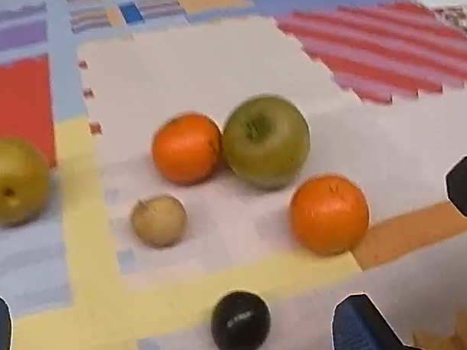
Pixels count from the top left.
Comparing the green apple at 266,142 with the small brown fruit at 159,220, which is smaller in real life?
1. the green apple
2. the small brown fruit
2. the small brown fruit
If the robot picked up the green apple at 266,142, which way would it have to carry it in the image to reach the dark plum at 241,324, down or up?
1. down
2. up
1. down
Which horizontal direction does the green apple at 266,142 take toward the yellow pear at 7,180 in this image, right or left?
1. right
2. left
2. left
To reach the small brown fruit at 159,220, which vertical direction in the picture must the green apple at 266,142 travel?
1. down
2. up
1. down
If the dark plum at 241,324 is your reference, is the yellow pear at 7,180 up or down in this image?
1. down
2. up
2. up
